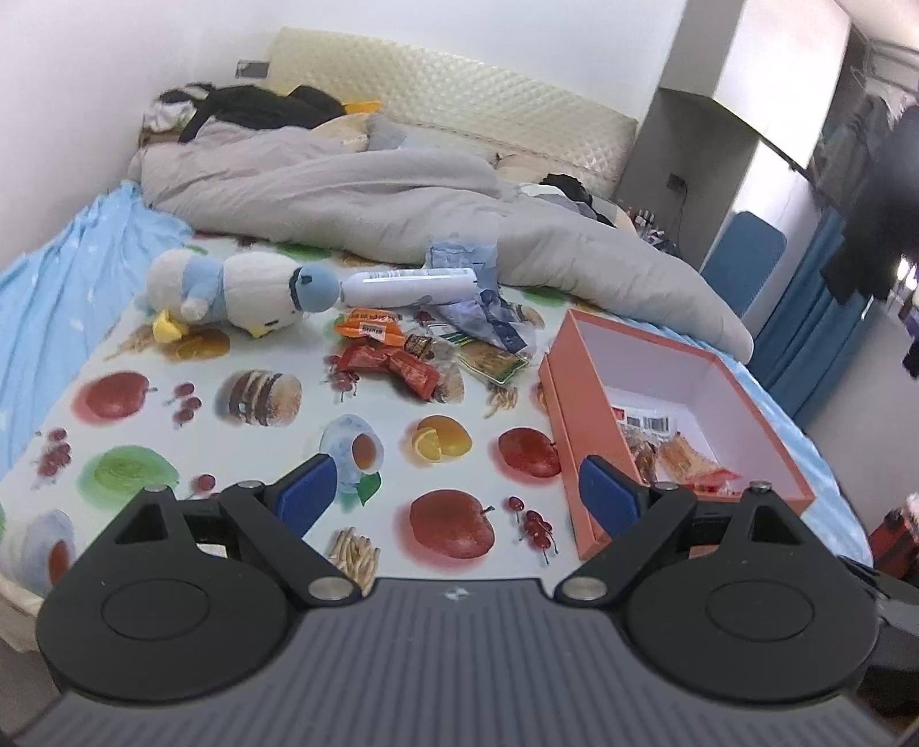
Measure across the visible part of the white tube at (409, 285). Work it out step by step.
True size ≈ 5.7 cm
Edges: (409, 269), (410, 305)
Apparent size = √((410 - 409)² + (305 - 269)²) = 36 px
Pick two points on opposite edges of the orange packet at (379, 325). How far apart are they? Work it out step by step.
True size ≈ 8.0 cm
Edges: (344, 319), (401, 330)
Apparent size = √((401 - 344)² + (330 - 319)²) = 58 px
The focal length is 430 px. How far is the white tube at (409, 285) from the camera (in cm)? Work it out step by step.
Depth = focal length × true size / apparent size = 430 × 5.7 / 36 = 68.1 cm
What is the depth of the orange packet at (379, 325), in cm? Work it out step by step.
Depth = focal length × true size / apparent size = 430 × 8.0 / 58 = 59.3 cm
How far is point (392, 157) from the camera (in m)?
0.867
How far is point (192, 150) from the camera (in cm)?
88.5
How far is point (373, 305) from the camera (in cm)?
66.3
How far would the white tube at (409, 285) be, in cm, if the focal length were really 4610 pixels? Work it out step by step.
Depth = focal length × true size / apparent size = 4610 × 5.7 / 36 = 729.9 cm
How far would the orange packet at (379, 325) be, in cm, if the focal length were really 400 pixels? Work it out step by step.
Depth = focal length × true size / apparent size = 400 × 8.0 / 58 = 55.2 cm
